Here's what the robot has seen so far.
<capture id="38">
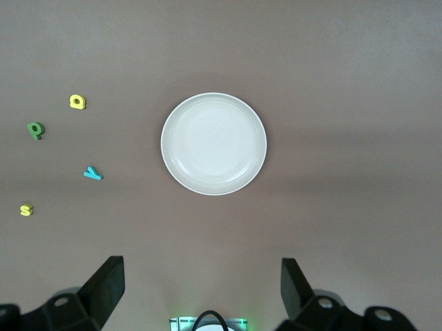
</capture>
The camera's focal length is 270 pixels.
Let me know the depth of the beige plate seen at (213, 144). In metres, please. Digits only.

0.521

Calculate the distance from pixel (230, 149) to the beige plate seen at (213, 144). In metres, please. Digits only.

0.034

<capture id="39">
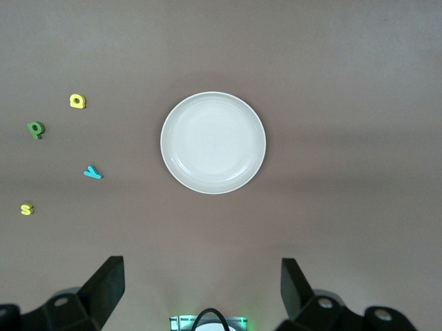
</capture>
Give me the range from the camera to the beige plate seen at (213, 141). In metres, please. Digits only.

0.522

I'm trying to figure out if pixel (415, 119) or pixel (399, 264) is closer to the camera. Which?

pixel (415, 119)

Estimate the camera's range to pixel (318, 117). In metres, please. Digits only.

0.507

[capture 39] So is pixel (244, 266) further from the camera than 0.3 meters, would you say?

Yes

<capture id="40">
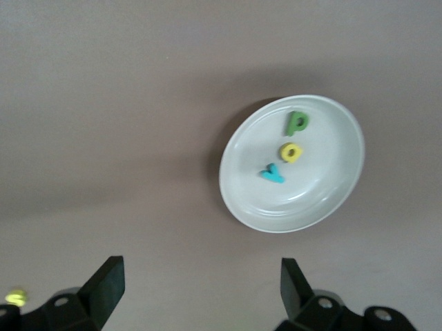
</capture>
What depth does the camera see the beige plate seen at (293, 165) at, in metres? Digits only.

0.373

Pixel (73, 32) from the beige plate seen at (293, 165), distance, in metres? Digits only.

0.302

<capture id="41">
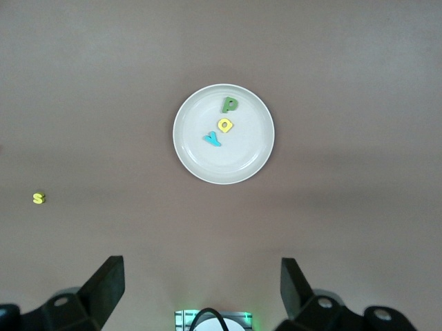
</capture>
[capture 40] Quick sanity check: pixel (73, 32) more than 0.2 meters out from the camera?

Yes

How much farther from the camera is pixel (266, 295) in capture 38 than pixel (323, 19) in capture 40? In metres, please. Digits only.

0.341

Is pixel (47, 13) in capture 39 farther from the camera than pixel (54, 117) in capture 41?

No

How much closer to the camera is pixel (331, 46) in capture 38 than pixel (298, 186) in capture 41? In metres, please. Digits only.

0.111

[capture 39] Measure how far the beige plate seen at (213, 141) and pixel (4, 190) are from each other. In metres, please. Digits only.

0.465

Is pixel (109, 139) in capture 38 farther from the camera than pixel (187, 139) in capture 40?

Yes

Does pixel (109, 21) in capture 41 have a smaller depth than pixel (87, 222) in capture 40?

No

